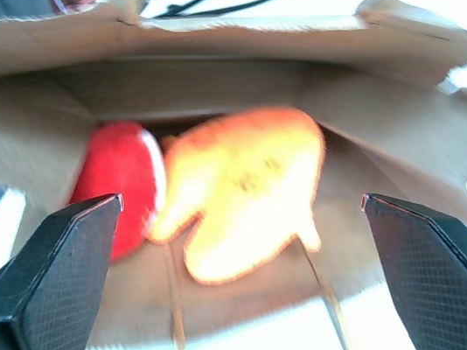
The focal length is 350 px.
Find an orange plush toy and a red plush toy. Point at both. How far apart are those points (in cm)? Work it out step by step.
Orange plush toy: pixel (243, 191), depth ≈ 17.3 cm
Red plush toy: pixel (121, 182), depth ≈ 17.2 cm
Offset in the image plane ≈ 6.1 cm
Depth offset = 17.3 - 17.2 = 0.1 cm
Total distance = √(offset in the image plane² + depth offset²) = √(6.1² + 0.1²) = 6.1 cm
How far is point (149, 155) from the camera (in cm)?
17.6
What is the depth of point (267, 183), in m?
0.17
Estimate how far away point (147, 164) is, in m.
0.17
